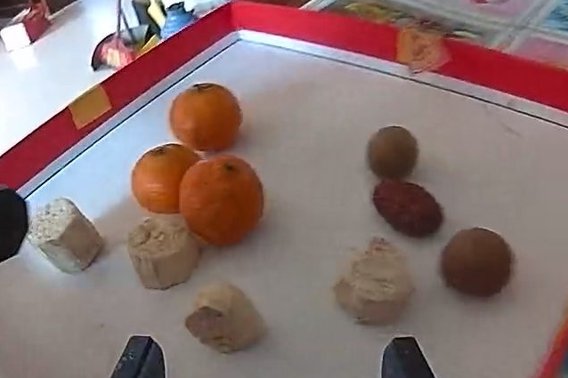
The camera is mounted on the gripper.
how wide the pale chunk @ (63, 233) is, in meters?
~0.032 meters
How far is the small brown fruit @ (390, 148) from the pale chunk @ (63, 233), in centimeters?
~13.9 centimeters
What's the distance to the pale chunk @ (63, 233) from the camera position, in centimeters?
~21.2 centimeters
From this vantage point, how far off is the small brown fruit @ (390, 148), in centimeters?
~22.6 centimeters
